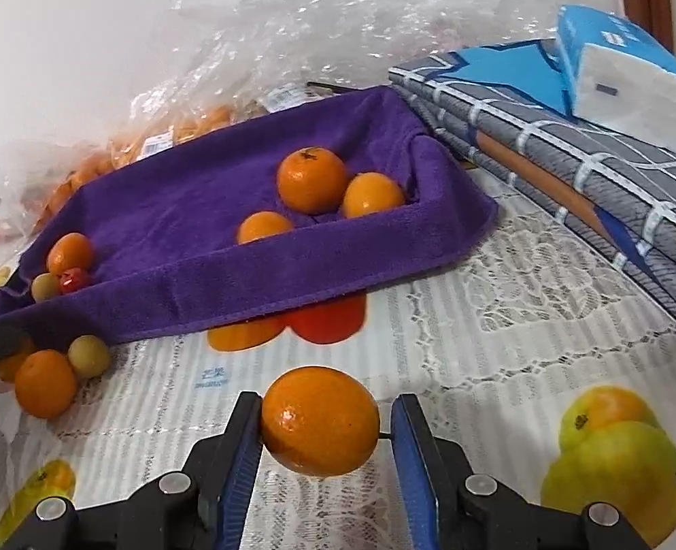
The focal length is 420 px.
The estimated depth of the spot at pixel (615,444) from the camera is 11.0 cm.
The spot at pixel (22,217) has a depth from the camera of 37.8 cm.
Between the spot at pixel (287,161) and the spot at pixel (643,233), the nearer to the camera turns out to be the spot at pixel (643,233).
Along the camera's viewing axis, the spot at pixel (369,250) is 18.6 cm out.
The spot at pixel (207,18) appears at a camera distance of 42.2 cm.
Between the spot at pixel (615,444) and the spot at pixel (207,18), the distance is 54.4 cm.
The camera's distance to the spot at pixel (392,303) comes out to 19.0 cm.
